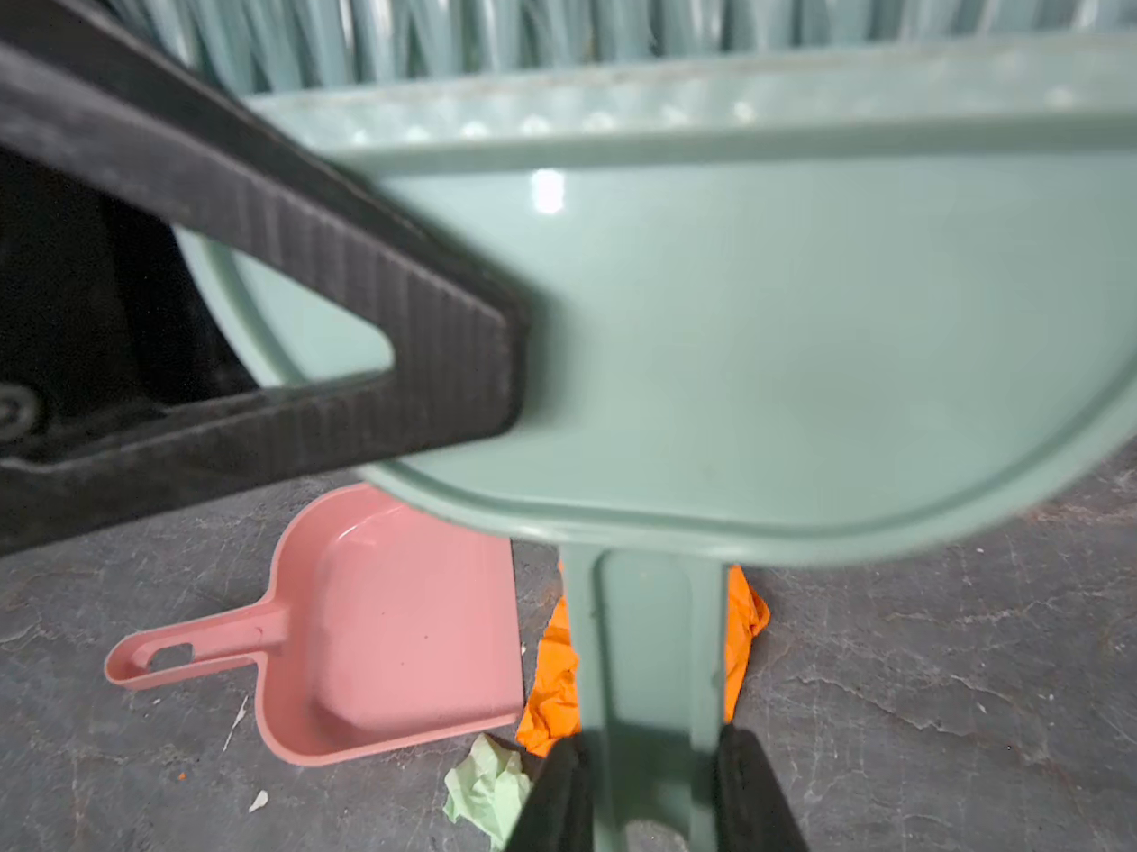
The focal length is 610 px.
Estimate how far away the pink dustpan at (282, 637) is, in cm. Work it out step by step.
Physical size ~ 20.8 cm
Edge pixels: (107, 676), (512, 587)
Size in the image = sqrt((512 - 107)**2 + (676 - 587)**2) = 415 px
Distance = focal length * physical size / size in the image = 610 * 20.8 / 415 = 30.6 cm
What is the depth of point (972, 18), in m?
0.053
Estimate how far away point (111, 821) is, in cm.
32.0
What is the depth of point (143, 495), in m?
0.077
